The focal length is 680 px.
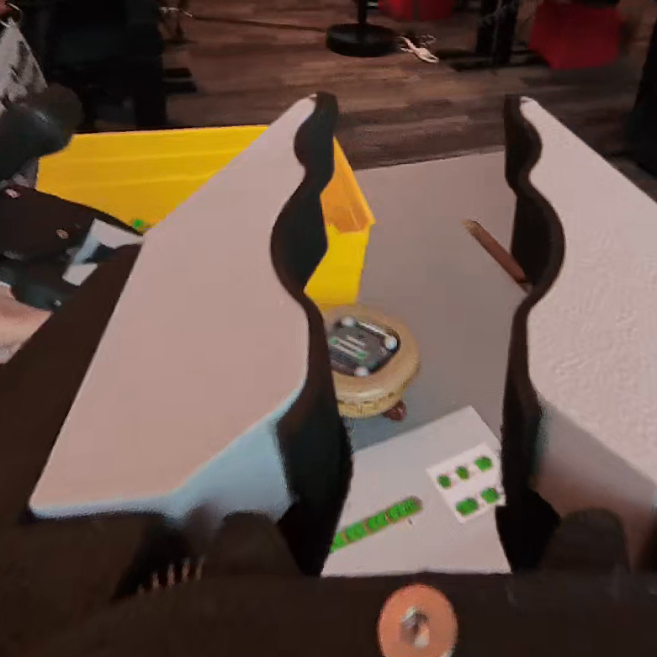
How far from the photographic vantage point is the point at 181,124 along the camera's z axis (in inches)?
102.08

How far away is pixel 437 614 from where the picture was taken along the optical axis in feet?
0.192

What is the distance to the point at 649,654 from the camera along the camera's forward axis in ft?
0.175

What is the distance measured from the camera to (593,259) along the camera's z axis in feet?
0.282

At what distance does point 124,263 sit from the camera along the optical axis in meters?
0.096

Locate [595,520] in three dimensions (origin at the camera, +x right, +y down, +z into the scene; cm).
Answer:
(2.4, 1.6, 6.4)

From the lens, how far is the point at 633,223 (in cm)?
9.0

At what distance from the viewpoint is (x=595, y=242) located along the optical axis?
8.8 centimetres

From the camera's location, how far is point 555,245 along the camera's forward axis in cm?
9.0

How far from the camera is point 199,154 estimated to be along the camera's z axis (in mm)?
713

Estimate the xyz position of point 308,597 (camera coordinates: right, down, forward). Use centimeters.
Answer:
(-0.1, 1.9, 6.0)
